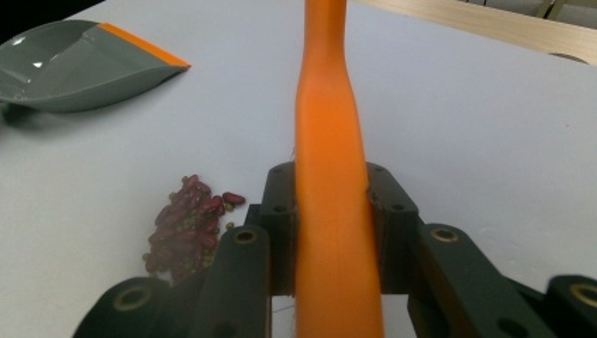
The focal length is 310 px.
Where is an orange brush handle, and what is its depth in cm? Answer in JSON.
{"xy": [338, 299], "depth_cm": 7.3}
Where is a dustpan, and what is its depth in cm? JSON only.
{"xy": [78, 65], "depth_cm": 33.4}
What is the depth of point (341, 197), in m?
0.088
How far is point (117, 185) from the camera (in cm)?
22.7
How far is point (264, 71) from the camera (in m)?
0.296
